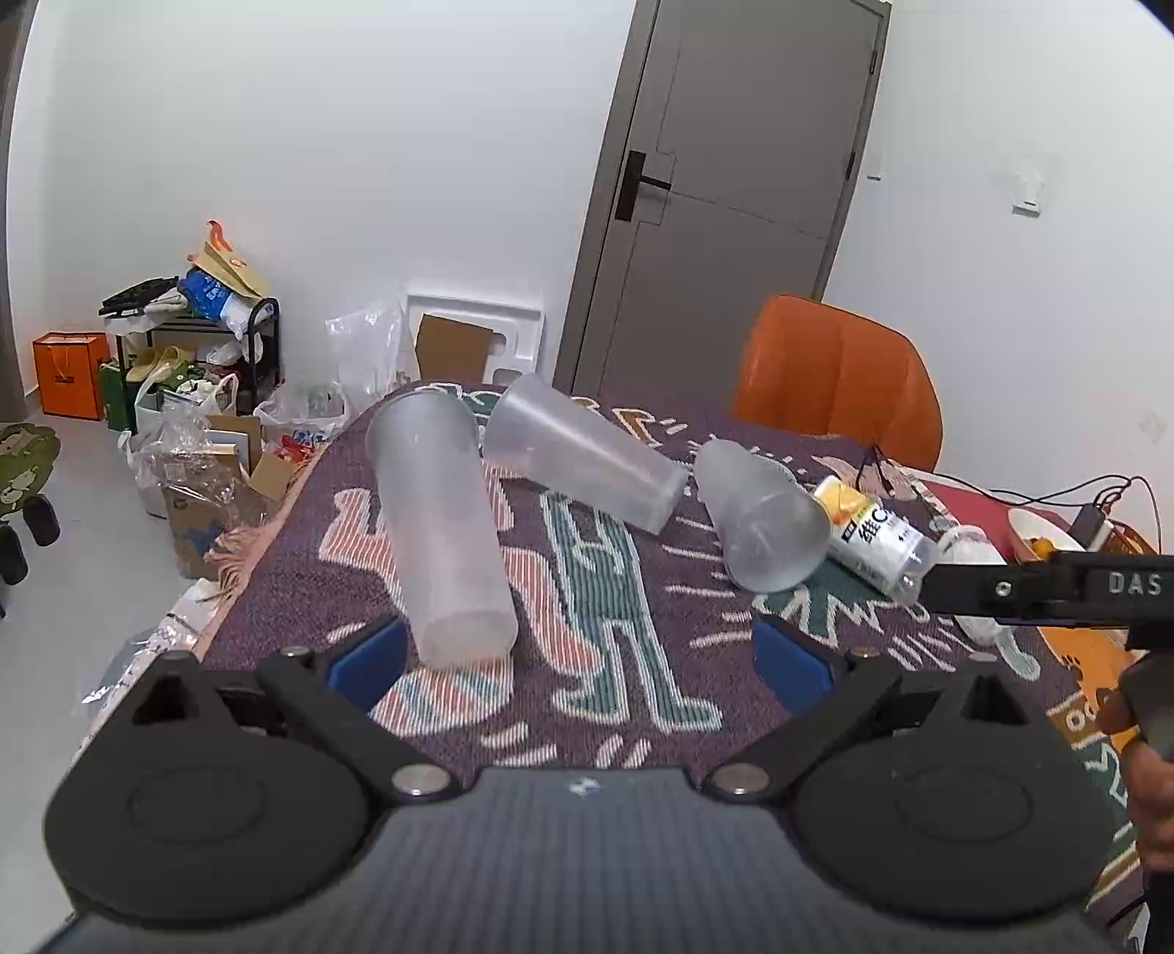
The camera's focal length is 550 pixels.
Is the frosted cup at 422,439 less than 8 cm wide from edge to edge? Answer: yes
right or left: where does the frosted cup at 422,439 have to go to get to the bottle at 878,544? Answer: right
